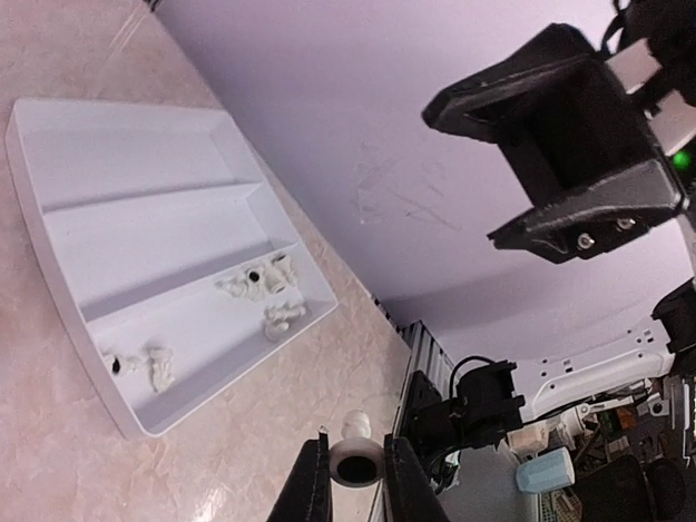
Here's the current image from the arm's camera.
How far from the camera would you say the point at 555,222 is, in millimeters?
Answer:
about 116 millimeters
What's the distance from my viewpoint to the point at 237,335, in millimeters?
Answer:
about 339 millimeters
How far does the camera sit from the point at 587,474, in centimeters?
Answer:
about 143.4 centimeters
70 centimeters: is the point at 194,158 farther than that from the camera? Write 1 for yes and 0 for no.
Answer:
0
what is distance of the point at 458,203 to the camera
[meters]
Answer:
about 0.560 meters
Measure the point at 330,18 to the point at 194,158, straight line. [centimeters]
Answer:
about 28.3 centimeters
